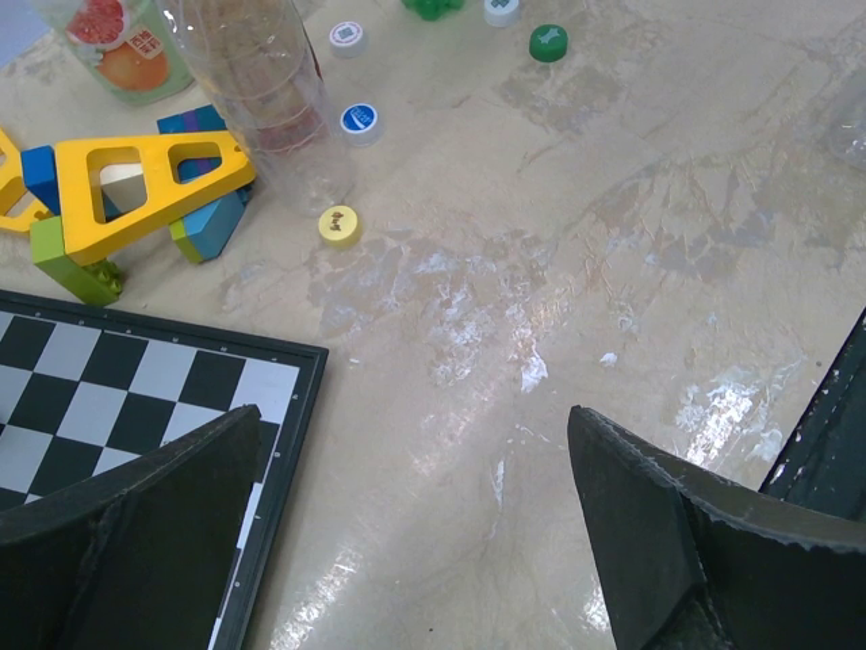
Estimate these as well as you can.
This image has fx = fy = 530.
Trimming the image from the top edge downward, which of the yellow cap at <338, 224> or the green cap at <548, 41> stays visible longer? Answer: the yellow cap
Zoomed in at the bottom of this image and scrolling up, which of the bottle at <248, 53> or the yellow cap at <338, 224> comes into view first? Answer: the yellow cap
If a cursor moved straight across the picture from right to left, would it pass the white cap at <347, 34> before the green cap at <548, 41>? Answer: no
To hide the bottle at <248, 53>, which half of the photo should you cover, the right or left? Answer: left
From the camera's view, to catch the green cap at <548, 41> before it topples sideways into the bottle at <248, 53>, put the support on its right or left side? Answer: left
